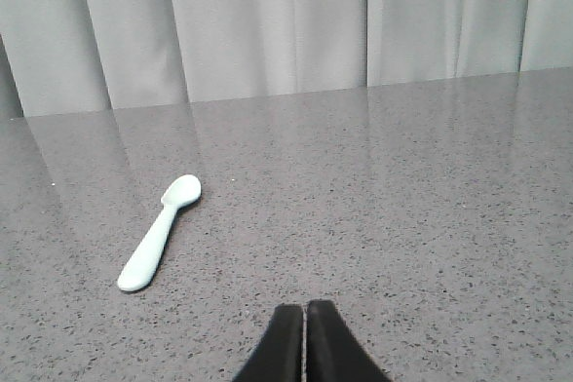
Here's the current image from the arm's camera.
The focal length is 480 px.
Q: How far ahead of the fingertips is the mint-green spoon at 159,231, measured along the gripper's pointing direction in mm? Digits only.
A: 233
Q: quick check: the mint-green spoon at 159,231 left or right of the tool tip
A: left
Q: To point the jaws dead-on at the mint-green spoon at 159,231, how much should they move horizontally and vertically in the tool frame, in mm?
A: 101 to the left, 74 down
